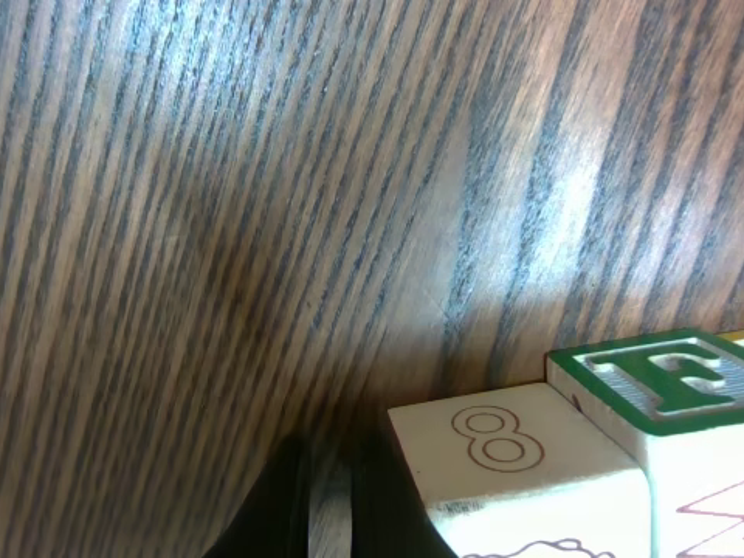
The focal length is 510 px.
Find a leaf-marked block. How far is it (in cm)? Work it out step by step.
Pixel: (535, 493)
Edge pixels: (411, 471), (642, 471)
Apparent size = 642 - 411 = 231 px
Actual size ~ 3.1 cm
Distance from the camera = focal length * actual size / apparent size = 510 * 3.1 / 231 = 6.8 cm
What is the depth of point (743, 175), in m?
0.087
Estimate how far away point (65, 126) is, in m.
0.080
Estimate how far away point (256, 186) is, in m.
0.083
